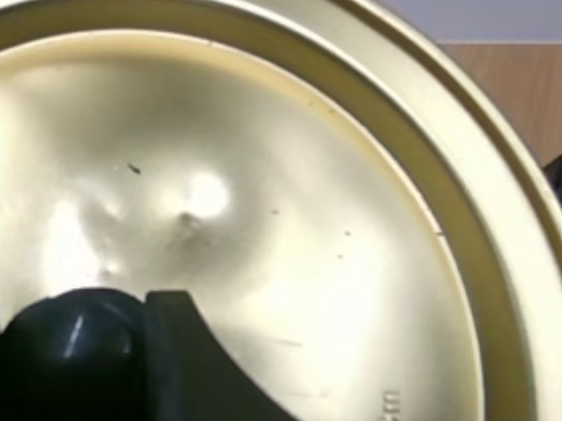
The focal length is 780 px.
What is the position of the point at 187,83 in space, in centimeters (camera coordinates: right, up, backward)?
(-1.8, 2.4, -14.6)

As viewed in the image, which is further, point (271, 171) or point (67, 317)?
point (271, 171)

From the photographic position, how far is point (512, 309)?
13.5 centimetres

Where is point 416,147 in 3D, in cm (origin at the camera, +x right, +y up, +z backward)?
(2.3, 1.1, -14.2)

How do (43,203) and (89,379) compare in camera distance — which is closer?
(89,379)

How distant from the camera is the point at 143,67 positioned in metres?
0.146

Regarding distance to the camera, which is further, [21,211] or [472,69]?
[472,69]

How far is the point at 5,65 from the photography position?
14.5 cm

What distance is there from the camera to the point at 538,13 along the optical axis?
57.6 centimetres

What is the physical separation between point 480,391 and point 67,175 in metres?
0.081

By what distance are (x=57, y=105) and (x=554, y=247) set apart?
0.090m

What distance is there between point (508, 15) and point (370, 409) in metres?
0.503

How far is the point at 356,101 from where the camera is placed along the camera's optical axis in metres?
0.144

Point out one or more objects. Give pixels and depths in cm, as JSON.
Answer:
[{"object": "gold lid", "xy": [346, 231], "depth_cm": 14.4}]

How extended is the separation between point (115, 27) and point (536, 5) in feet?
1.602

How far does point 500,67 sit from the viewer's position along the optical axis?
1.949ft

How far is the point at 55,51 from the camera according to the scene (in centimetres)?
14.6

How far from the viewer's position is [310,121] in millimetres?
146
